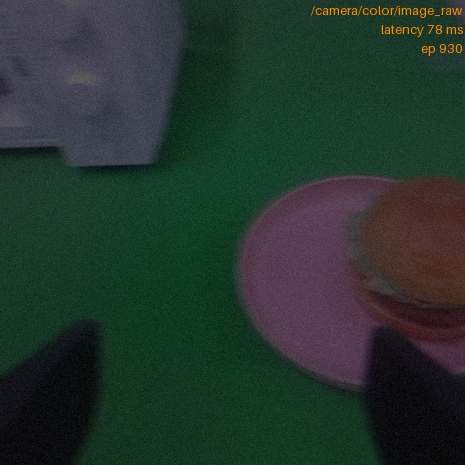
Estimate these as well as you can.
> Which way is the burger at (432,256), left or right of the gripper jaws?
right
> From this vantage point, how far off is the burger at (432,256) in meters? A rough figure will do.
0.33
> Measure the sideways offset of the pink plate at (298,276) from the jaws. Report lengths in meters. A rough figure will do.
right by 0.06
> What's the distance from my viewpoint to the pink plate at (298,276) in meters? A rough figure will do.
0.43
